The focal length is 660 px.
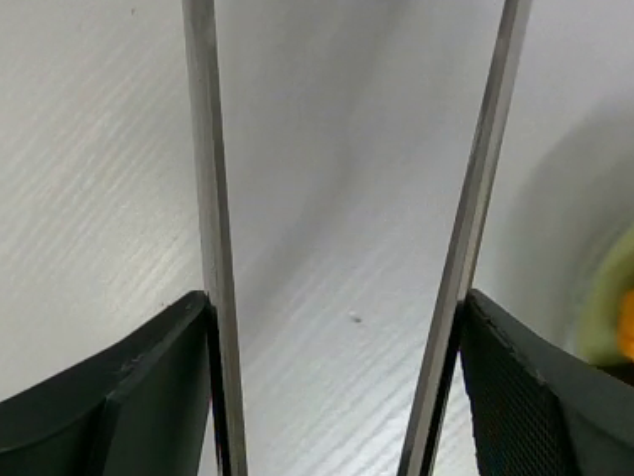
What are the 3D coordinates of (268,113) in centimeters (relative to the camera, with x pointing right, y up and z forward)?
(-1.5, 3.8, 20.3)

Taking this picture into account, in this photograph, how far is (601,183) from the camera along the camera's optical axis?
20.9 centimetres

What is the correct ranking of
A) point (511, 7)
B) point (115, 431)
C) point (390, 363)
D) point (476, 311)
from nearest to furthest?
1. point (115, 431)
2. point (476, 311)
3. point (511, 7)
4. point (390, 363)

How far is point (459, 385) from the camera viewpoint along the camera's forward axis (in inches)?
8.75

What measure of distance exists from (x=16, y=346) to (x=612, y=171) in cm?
20.1

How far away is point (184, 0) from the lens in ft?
0.645

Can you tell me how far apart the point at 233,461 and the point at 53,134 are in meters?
0.121

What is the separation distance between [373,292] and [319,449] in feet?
0.189

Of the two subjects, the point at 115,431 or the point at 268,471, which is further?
the point at 268,471

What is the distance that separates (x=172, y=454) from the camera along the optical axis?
0.370 feet

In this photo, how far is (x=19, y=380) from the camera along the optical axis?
0.217 m

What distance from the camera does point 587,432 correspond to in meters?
0.075

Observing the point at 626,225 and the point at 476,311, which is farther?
the point at 626,225

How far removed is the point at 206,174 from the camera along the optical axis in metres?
0.206

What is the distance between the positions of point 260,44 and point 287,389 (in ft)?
0.364

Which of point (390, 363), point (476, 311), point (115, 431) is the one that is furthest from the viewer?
point (390, 363)

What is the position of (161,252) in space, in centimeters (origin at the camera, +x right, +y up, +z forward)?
(-5.0, -0.4, 21.1)

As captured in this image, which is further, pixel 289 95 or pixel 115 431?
pixel 289 95

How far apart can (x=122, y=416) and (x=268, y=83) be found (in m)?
0.135

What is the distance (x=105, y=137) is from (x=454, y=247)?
0.115 meters

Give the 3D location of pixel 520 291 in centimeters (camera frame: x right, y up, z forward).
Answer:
(6.7, -1.7, 21.5)

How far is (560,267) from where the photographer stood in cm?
21.3

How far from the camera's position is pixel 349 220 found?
0.210 meters
